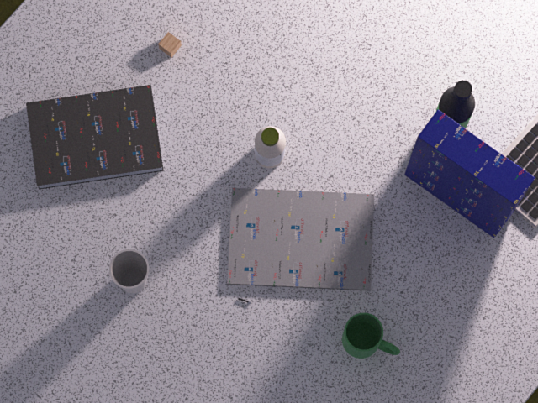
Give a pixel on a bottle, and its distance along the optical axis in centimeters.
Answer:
(458, 102), 323.4 centimeters

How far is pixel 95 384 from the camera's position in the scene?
10.923 ft

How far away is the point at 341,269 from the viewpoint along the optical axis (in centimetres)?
336.2

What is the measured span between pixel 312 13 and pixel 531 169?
476 mm

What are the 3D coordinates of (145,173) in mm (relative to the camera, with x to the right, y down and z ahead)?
(-216, -49, 3405)

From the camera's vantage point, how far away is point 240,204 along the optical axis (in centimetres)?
338.5

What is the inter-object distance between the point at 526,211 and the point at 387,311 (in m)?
0.297

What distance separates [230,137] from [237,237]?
0.594ft

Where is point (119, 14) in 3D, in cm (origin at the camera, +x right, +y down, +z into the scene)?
(-26.5, -33.2, 346.5)

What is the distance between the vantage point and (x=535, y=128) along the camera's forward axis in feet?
11.188

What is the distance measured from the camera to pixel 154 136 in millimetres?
3390

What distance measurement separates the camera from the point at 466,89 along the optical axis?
3202mm

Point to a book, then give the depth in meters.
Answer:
(94, 137), 3.389 meters

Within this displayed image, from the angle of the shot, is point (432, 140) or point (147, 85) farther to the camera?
point (147, 85)

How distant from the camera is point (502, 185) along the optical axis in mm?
3117

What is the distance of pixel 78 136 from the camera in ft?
11.118

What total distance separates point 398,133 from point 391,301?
30.0 centimetres

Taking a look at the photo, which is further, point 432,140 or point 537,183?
point 537,183
